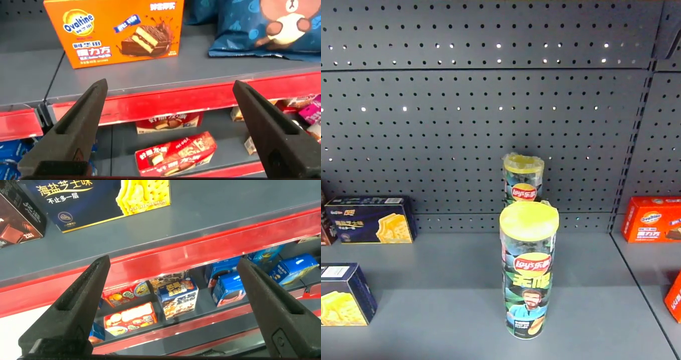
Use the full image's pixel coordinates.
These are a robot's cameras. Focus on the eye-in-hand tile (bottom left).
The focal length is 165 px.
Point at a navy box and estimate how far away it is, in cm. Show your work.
Pixel: (95, 200)
Endpoints: (40, 206), (165, 206)
Size in the image = 165 - 40 = 125 px
True size ≈ 15.1 cm
Depth = focal length * true size / size in the image = 165 * 15.1 / 125 = 19.9 cm
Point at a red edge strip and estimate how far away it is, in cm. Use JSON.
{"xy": [150, 270], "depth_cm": 21.1}
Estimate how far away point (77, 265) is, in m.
0.195
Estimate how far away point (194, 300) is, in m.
0.487
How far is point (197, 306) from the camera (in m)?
0.559
